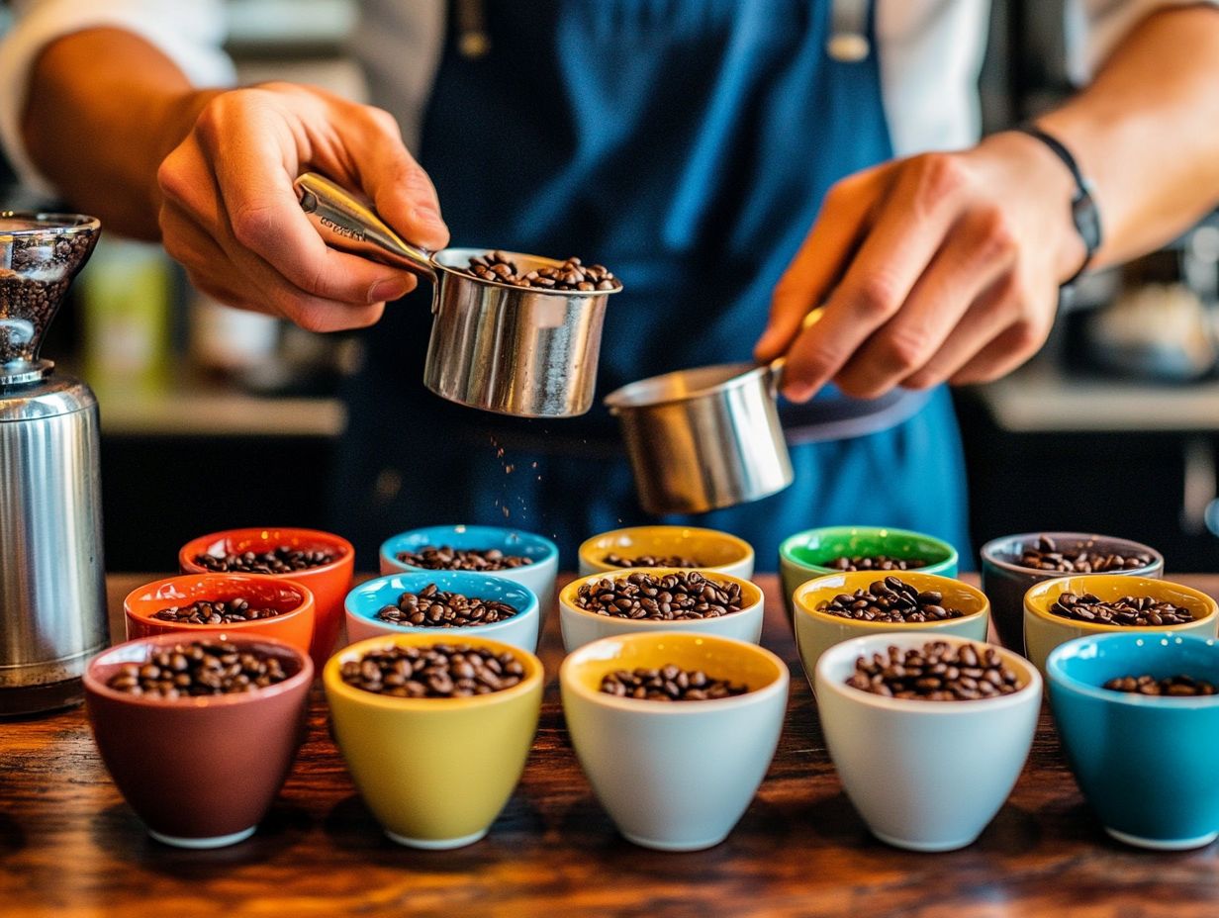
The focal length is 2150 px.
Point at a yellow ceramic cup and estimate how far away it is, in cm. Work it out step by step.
Location: (434, 748)
Endpoints: (334, 728), (524, 762)
Apparent size = sqrt((524 - 334)^2 + (762 - 728)^2) = 193 px
Real size ≈ 6.8 cm
Depth = focal length * real size / apparent size = 2150 * 6.8 / 193 = 75.8 cm
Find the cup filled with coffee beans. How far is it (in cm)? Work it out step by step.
Location: (199, 730)
Endpoints: (104, 760), (306, 693)
Apparent size = sqrt((306 - 104)^2 + (760 - 693)^2) = 213 px
Real size ≈ 7.5 cm
Depth = focal length * real size / apparent size = 2150 * 7.5 / 213 = 75.7 cm
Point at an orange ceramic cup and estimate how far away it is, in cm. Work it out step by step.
Location: (226, 592)
Endpoints: (124, 603), (314, 608)
Apparent size = sqrt((314 - 124)^2 + (608 - 603)^2) = 190 px
Real size ≈ 7.7 cm
Depth = focal length * real size / apparent size = 2150 * 7.7 / 190 = 87.1 cm
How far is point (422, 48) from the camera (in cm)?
117.9
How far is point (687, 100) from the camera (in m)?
1.135
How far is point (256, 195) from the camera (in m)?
0.864
